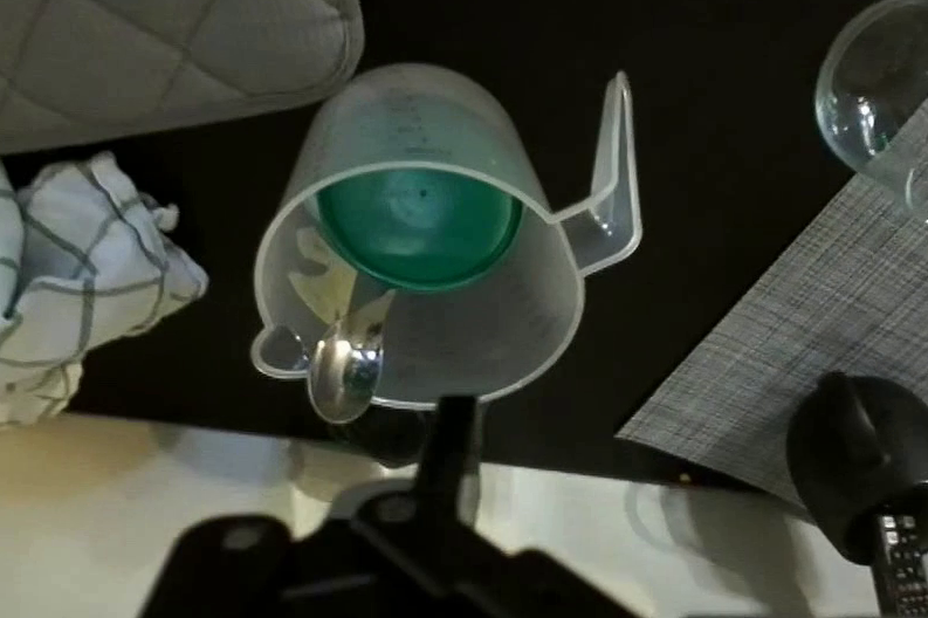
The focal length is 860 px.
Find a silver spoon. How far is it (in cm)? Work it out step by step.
Location: (348, 350)
Edge pixels: (335, 424), (355, 310)
Apparent size = √((355 - 335)² + (424 - 310)²) = 116 px
Actual size ≈ 5.2 cm
Distance from the camera = focal length × actual size / apparent size = 860 × 5.2 / 116 = 38.6 cm
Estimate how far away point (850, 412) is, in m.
0.542
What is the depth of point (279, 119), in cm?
41.0
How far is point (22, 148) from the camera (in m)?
0.387
